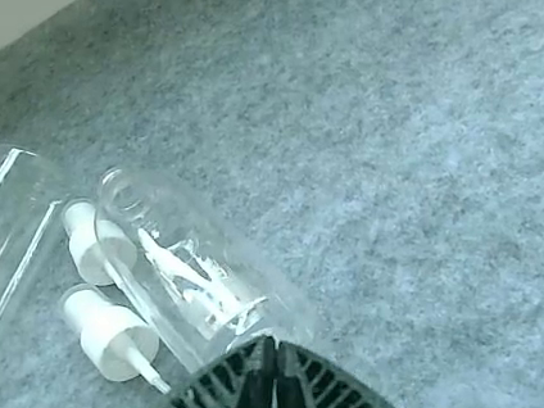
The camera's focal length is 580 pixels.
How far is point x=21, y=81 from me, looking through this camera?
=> Roughly 14.8 inches.
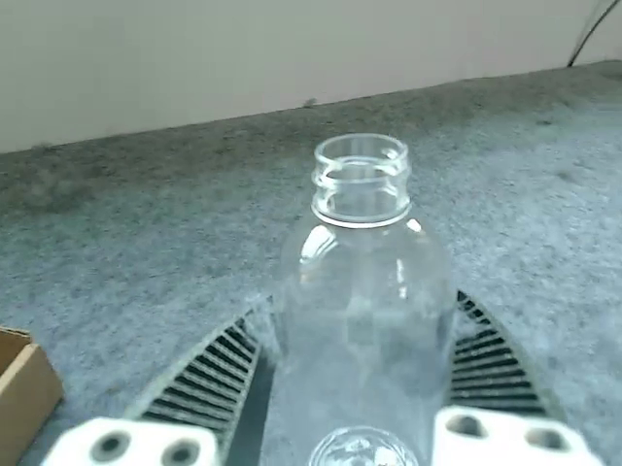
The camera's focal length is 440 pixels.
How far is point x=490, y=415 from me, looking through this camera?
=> Roughly 3.0 inches.
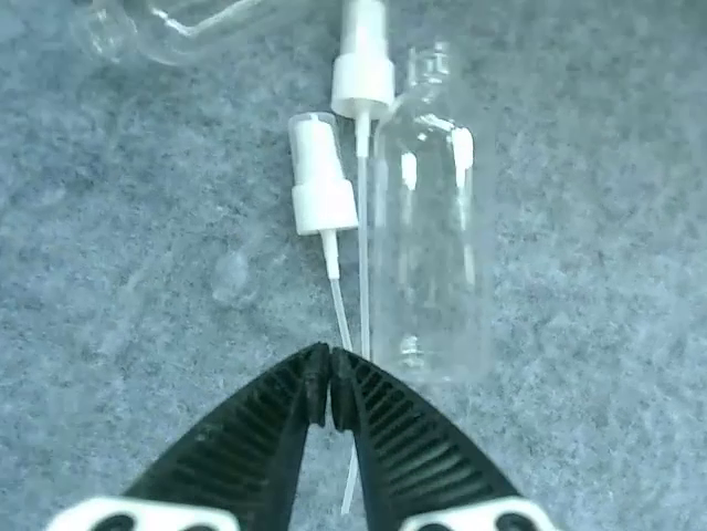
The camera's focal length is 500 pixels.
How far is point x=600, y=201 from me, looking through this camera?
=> Roughly 7.9 inches.
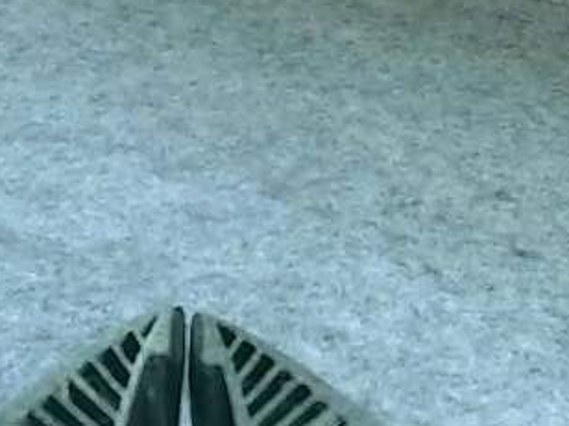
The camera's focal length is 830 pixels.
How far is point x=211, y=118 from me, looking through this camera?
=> Roughly 12.3 inches.
